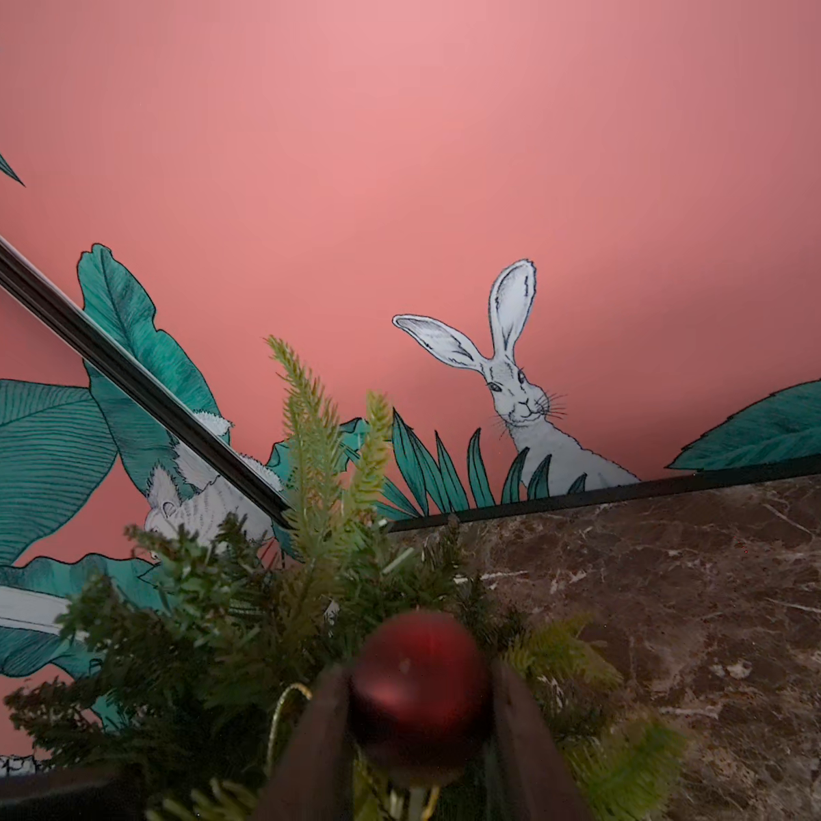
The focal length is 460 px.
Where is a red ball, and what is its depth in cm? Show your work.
Position in the image: (418, 685)
Opposite edges: (351, 698), (491, 698)
Apparent span = 491 - 351 = 140 px
Real span ~ 2.4 cm
Distance = focal length * real span / apparent span = 460 * 2.4 / 140 = 7.9 cm
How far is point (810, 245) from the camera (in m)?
0.333
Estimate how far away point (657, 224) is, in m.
0.357
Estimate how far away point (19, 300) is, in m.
0.631
